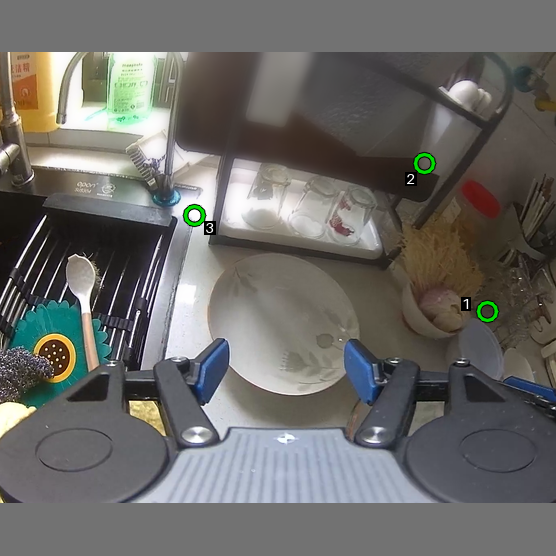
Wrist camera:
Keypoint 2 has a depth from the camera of 33.7 centimetres.
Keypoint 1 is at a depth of 45.0 centimetres.
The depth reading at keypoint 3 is 44.1 centimetres.
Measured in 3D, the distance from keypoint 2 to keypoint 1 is 30.6 centimetres.
